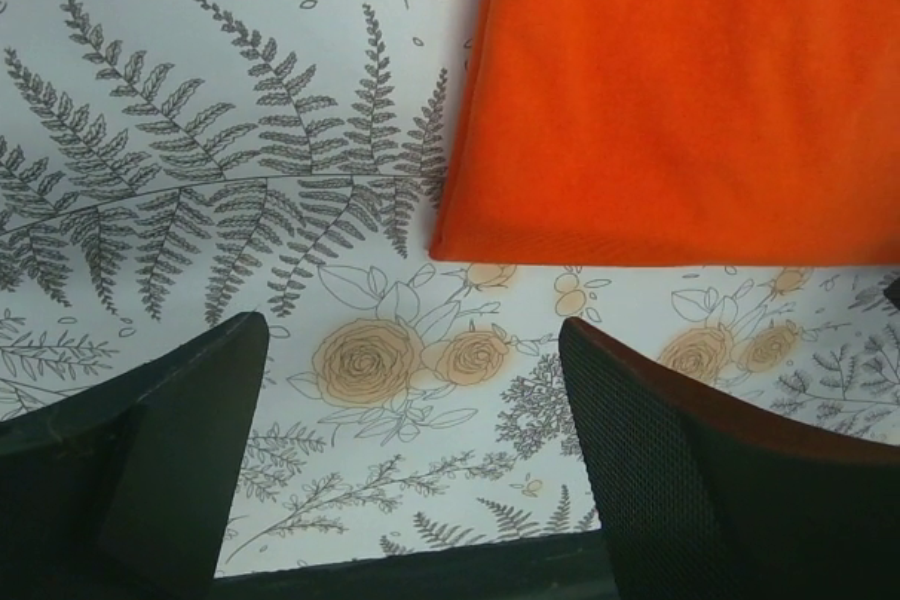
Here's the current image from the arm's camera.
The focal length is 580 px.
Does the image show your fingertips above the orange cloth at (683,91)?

No.

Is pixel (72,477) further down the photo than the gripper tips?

Yes.

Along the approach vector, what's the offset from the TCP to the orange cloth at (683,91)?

6.8 centimeters.

